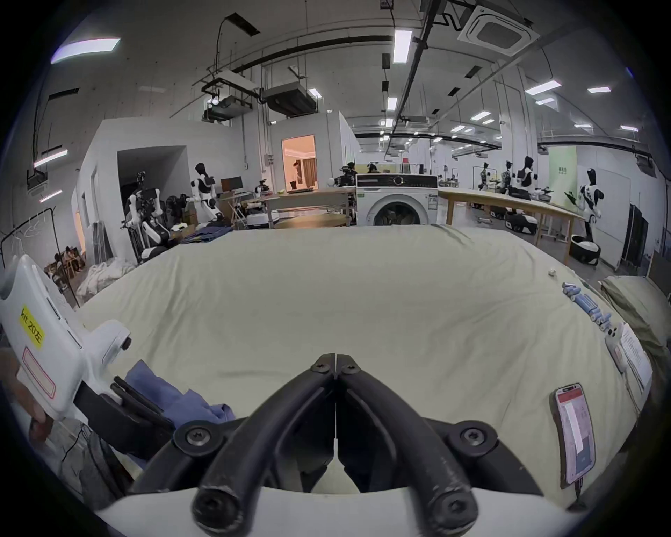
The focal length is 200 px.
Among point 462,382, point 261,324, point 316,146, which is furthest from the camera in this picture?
point 316,146

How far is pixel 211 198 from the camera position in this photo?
127.53 inches

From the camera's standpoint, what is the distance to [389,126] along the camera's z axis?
658.0cm

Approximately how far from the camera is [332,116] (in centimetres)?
497.4

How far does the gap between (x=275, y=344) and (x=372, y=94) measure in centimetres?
908.2

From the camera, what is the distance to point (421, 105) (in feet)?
19.137

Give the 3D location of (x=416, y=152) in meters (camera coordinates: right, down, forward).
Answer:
(3.234, -4.616, 6.591)

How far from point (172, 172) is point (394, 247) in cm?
586.8

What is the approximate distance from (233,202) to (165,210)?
1.766m

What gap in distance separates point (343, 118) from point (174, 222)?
5808mm

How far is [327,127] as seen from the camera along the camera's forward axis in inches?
202.01

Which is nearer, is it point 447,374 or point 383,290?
point 447,374

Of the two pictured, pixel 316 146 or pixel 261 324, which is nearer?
pixel 261 324

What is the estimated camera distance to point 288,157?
597.0 centimetres

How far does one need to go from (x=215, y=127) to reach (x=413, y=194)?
5.966 m

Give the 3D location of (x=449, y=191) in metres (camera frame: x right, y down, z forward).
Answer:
(0.812, -0.552, 1.197)

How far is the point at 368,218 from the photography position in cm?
139.3

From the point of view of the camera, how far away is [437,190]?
1.195 metres

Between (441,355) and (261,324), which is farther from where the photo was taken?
(261,324)

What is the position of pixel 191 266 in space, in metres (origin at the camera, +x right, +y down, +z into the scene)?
(-0.555, -0.009, 0.637)

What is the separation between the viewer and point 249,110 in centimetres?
435.9

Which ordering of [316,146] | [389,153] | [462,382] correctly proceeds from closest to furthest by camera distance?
[462,382] → [316,146] → [389,153]

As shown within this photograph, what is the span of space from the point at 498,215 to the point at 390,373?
212.77 inches
